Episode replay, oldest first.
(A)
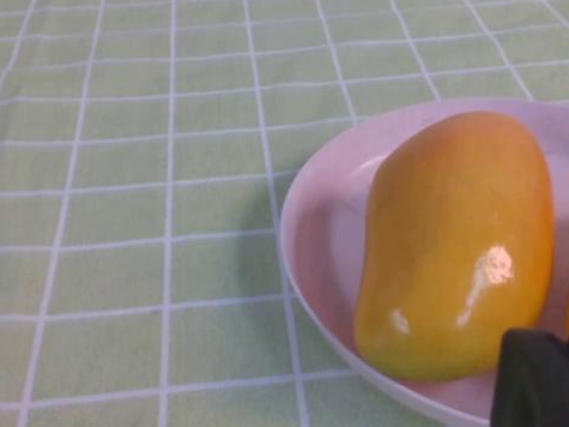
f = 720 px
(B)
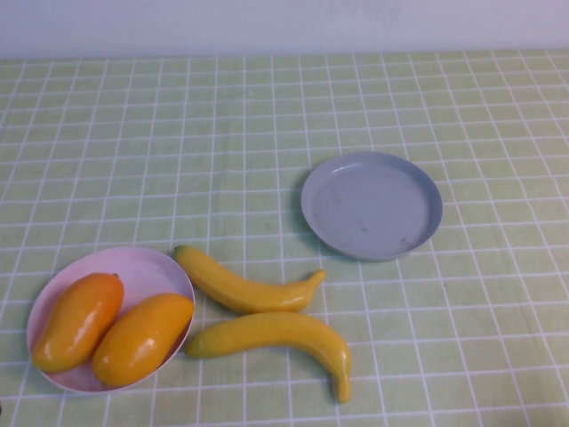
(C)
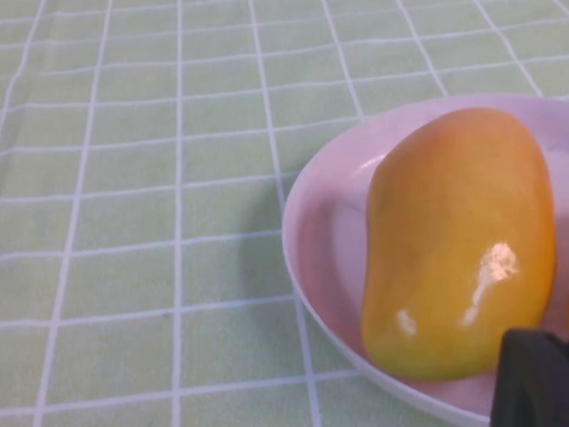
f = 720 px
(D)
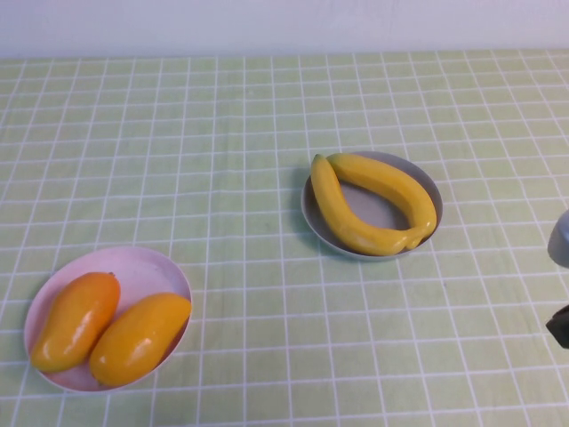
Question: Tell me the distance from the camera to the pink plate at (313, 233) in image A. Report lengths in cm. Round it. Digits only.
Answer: 31

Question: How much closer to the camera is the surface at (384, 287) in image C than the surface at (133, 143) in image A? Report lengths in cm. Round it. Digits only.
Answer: 14

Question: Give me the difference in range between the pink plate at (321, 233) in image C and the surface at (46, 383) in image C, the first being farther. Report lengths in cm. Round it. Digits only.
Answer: 4

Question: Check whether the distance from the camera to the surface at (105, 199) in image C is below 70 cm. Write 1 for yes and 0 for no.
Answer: 1

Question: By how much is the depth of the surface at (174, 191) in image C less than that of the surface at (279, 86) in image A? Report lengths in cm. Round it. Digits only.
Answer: 6

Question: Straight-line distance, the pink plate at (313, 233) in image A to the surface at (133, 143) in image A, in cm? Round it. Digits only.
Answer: 12

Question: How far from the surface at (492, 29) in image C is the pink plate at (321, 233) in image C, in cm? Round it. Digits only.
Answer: 22

